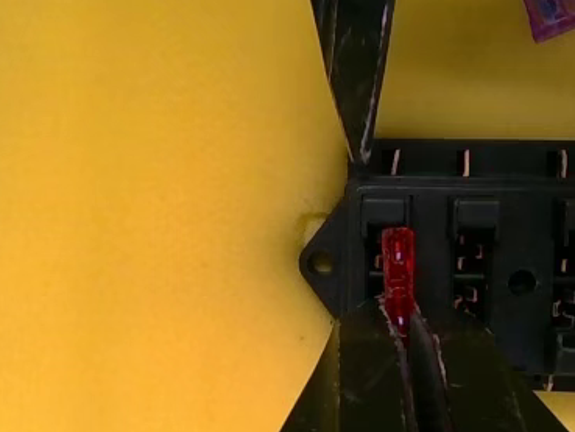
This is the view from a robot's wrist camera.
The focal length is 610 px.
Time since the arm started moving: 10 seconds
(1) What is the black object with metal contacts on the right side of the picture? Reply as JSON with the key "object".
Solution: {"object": "fuse box"}
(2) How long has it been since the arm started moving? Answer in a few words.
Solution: 10 seconds
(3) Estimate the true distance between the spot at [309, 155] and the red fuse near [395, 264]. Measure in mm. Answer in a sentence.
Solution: I get 31 mm.
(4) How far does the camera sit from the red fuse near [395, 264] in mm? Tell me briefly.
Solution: 107 mm or so.
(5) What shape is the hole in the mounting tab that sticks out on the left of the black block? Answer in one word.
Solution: Round
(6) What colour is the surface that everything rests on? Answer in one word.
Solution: Yellow
